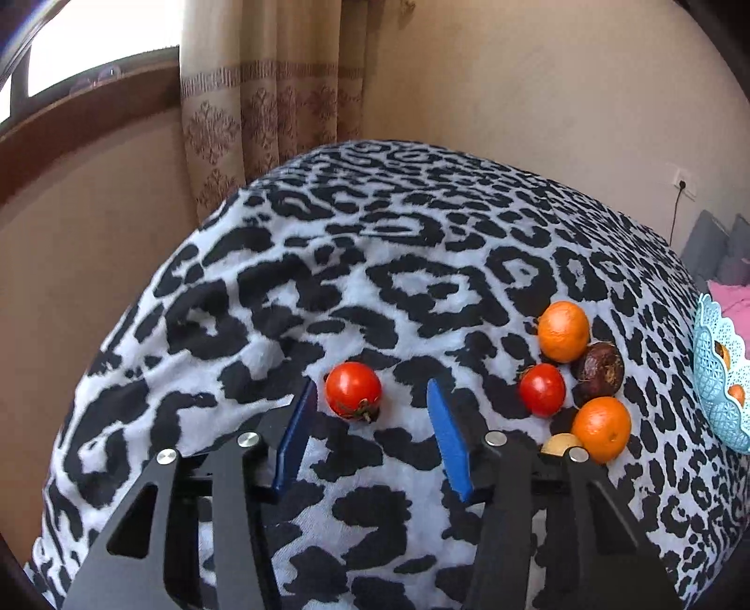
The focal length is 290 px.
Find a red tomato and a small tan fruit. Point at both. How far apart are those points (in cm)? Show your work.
Red tomato: pixel (353, 392), depth: about 12.5 cm
Small tan fruit: pixel (560, 444), depth: about 10.8 cm
Gap across the image: about 10.6 cm
Depth gap = 12.5 - 10.8 = 1.7 cm
Total distance = sqrt(gap across the image^2 + depth gap^2) = sqrt(10.6^2 + 1.7^2) = 10.7 cm
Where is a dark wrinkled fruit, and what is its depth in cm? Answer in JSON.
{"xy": [598, 371], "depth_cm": 13.3}
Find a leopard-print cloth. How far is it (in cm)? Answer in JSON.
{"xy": [375, 263], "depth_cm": 20.5}
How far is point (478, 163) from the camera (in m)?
0.394
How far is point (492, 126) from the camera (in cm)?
90.9
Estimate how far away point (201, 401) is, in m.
0.120
